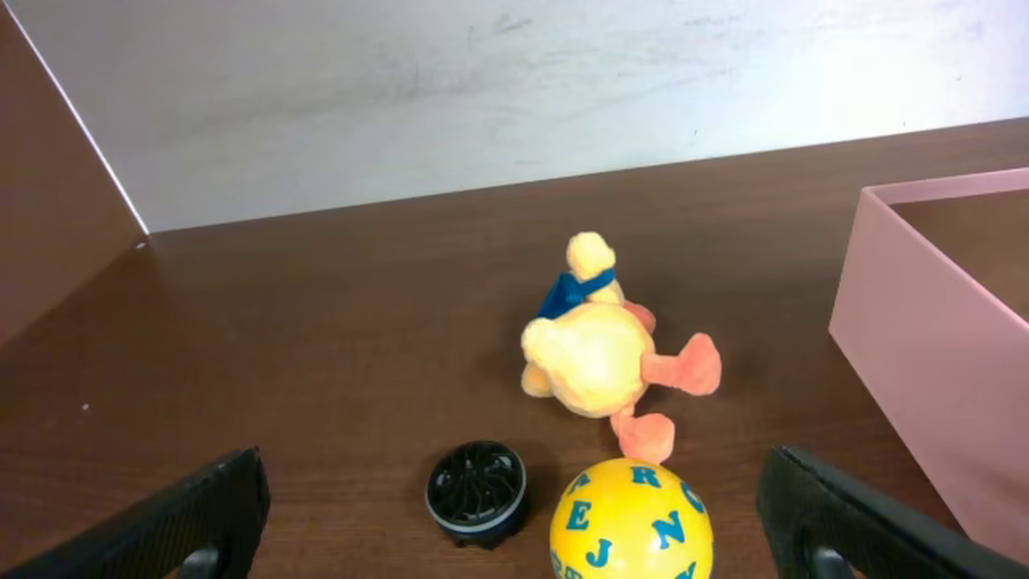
- Quick check: width of the small black round cap?
- 0.051 m.
- Which one is less deep in the scene, the yellow lettered ball or the small black round cap?
- The yellow lettered ball.
- Estimate the camera's range to the yellow plush duck.
- 0.285 m.
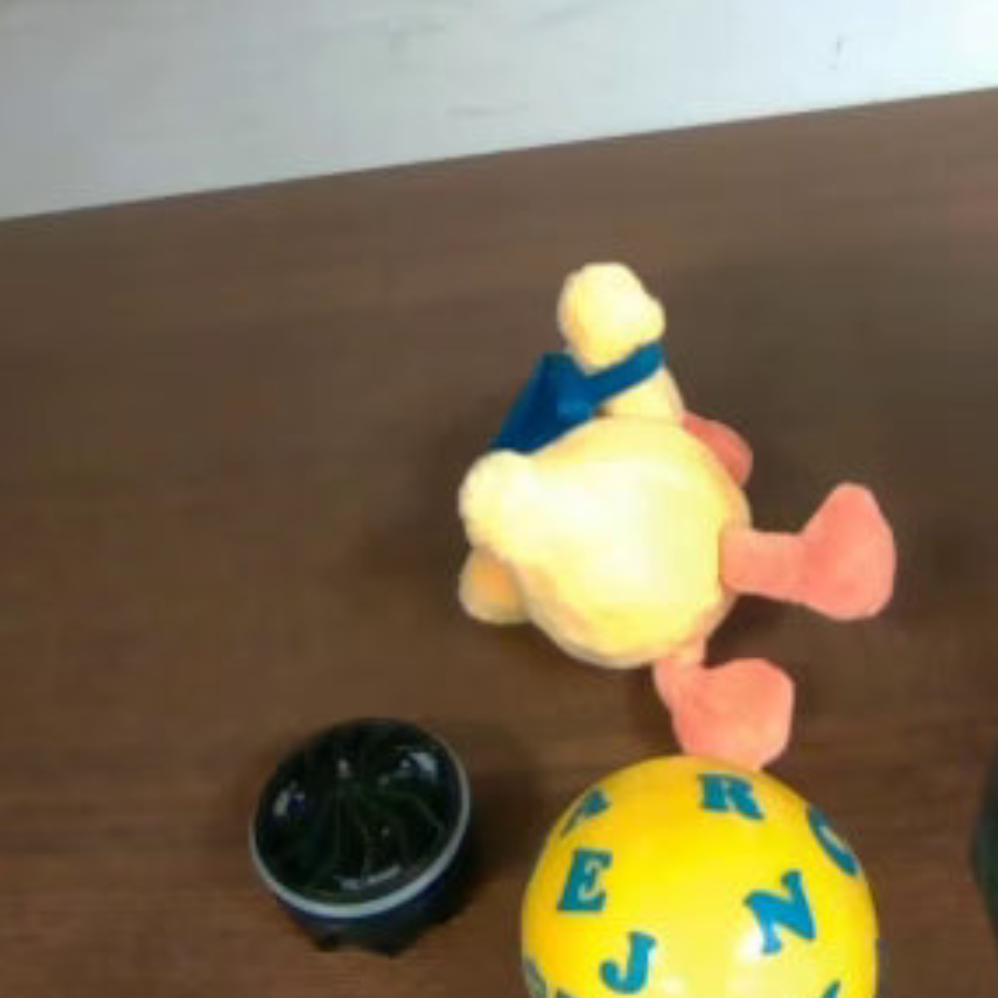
- Which one is less deep in the scene, the yellow plush duck or the yellow lettered ball?
- The yellow lettered ball.
- Estimate the camera's range to the small black round cap.
- 0.256 m.
